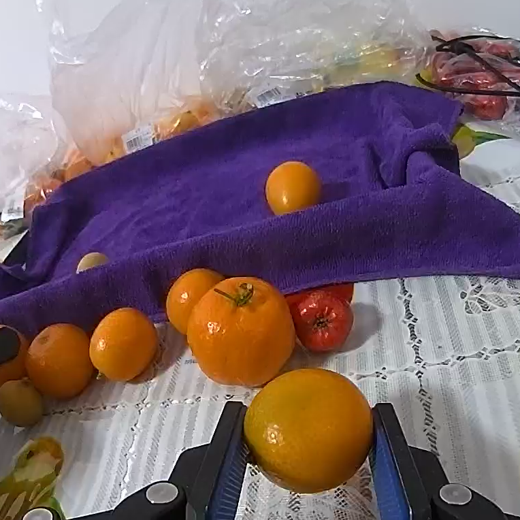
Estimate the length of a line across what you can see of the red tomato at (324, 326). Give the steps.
Real span ≈ 2.5 cm
Edge pixels: (316, 290), (330, 351)
Span in pixels = √((330 - 316)² + (351 - 290)²) = 63 px
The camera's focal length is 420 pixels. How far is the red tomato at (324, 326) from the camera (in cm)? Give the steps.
Distance from the camera = focal length × real span / span in pixels = 420 × 2.5 / 63 = 16.7 cm
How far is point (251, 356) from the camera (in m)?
0.152
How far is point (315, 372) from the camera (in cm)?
11.1
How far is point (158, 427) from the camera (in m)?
0.168
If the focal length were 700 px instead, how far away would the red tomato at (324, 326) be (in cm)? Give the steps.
Distance from the camera = focal length × real span / span in pixels = 700 × 2.5 / 63 = 27.8 cm
